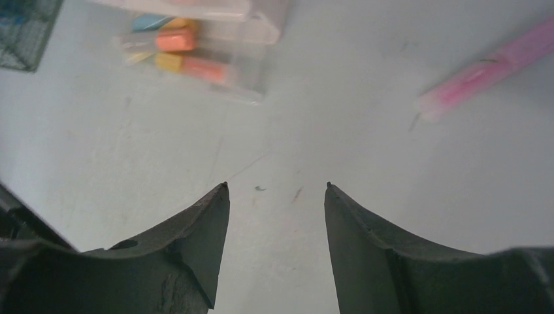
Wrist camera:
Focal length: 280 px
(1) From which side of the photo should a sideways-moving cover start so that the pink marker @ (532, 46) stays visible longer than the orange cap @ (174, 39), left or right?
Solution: left
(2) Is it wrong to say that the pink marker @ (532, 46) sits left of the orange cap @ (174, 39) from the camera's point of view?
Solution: yes
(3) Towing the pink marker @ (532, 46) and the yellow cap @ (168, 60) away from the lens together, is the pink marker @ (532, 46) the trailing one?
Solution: yes
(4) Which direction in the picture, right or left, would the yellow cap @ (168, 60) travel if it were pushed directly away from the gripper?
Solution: left
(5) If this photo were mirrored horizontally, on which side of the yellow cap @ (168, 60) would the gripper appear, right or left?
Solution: left
